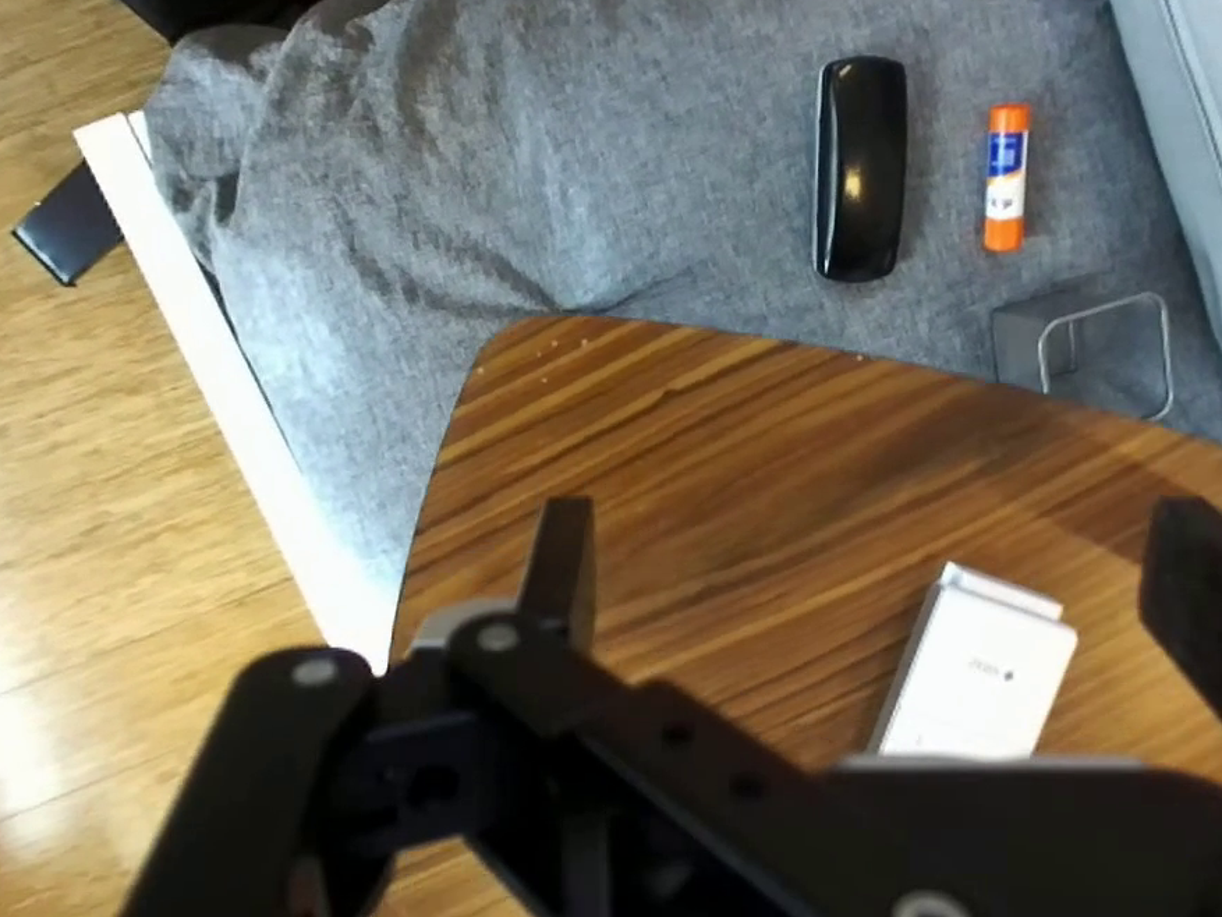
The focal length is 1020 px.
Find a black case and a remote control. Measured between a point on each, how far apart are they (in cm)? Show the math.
Black case: at (861, 166), depth ≈ 72.9 cm
Remote control: at (987, 673), depth ≈ 28.8 cm
Offset across the image ≈ 25.8 cm
Depth offset = 72.9 - 28.8 = 44.1 cm
Total distance = √(offset across the image² + depth offset²) = √(25.8² + 44.1²) = 51.1 cm
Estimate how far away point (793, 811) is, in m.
0.080
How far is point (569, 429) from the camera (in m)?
0.283
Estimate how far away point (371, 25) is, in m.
0.800
